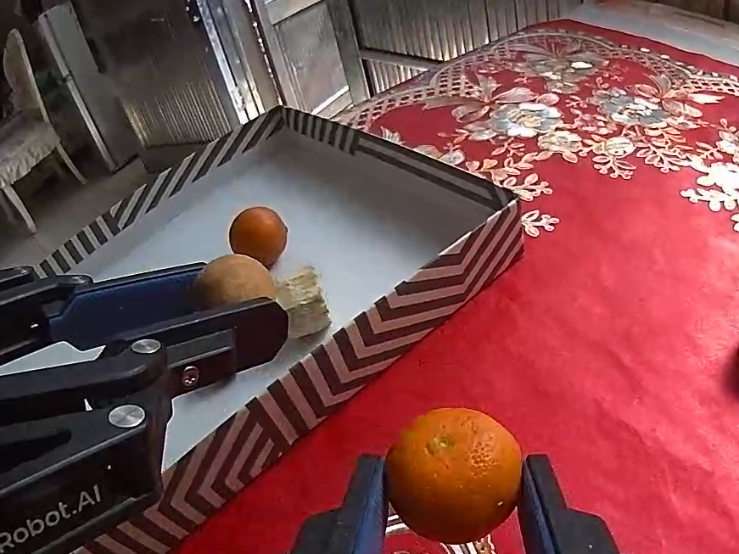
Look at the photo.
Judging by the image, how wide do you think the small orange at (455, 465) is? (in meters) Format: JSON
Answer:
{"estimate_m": 0.030}
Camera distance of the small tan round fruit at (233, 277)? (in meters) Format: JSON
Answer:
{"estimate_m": 0.142}
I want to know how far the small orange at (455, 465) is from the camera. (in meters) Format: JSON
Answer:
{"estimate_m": 0.110}
